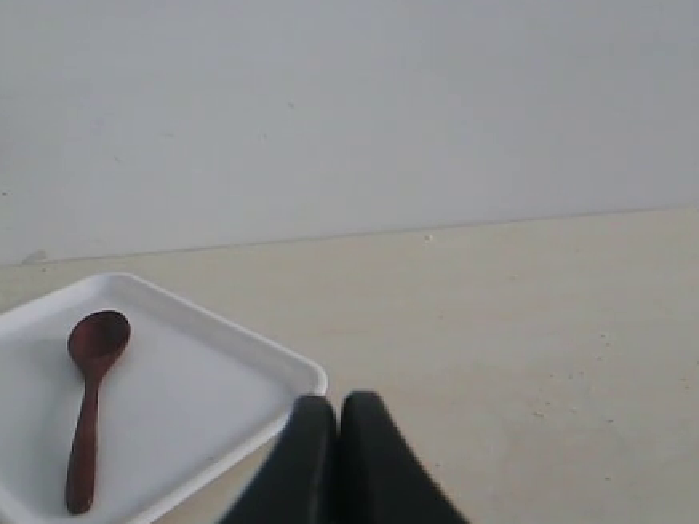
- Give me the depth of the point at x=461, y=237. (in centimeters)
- 68.4 centimeters
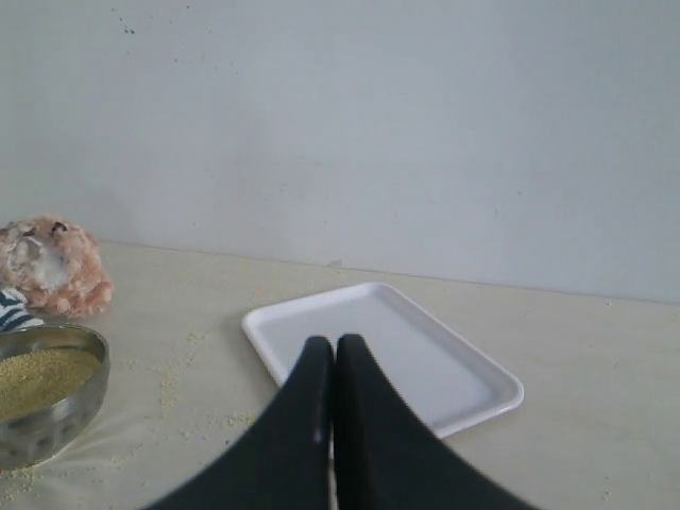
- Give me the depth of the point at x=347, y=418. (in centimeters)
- 8.7 centimeters
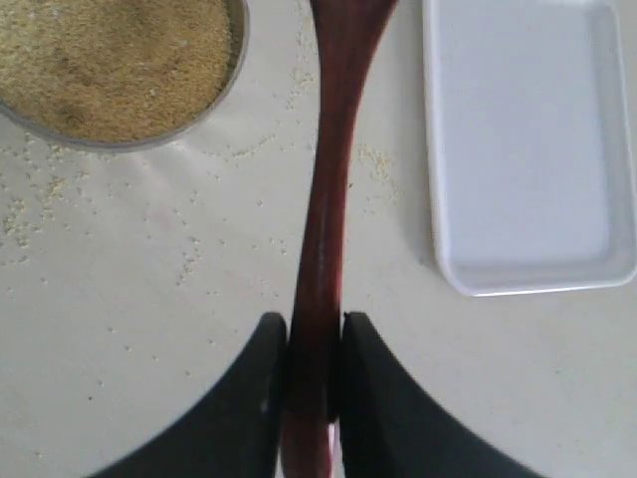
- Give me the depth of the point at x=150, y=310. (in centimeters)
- 29.1 centimeters
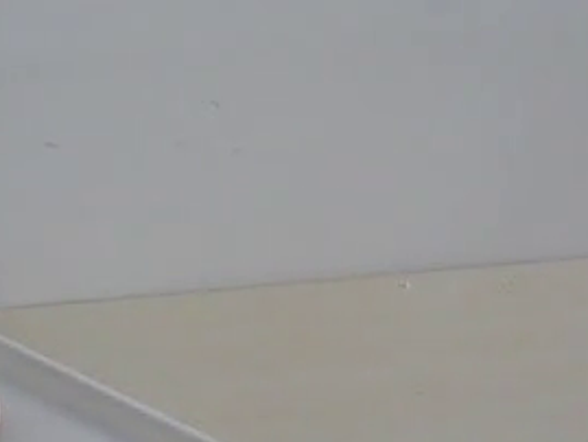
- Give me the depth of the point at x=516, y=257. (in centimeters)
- 70.8 centimeters
